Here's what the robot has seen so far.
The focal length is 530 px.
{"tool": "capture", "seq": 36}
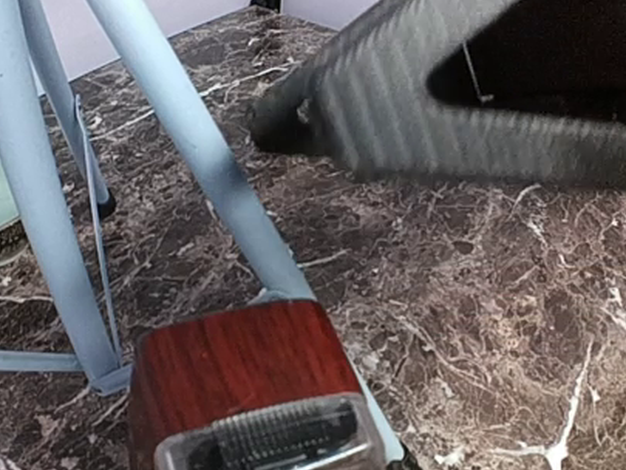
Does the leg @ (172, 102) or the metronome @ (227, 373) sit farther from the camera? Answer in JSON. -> {"value": "leg"}
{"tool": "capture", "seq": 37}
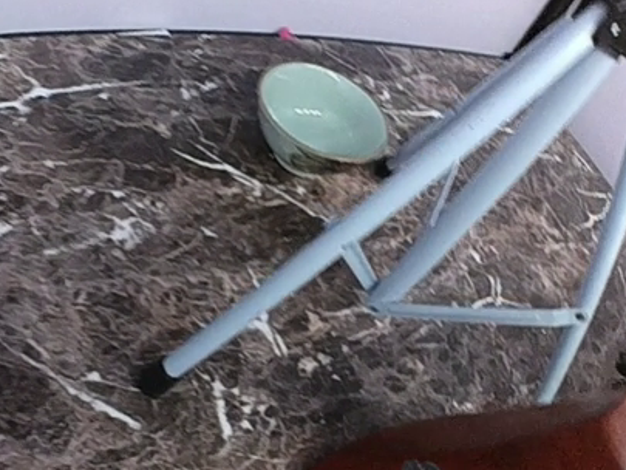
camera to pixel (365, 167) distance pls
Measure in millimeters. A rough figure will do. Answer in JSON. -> {"value_mm": 509}
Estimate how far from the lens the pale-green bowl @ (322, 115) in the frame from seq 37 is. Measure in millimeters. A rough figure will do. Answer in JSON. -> {"value_mm": 475}
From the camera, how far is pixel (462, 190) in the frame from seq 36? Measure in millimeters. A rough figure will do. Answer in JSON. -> {"value_mm": 459}
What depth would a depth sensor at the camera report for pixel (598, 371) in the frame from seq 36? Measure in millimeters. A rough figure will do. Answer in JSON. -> {"value_mm": 327}
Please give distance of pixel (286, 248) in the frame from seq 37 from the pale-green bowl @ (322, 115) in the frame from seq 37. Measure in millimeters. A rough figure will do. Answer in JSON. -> {"value_mm": 137}
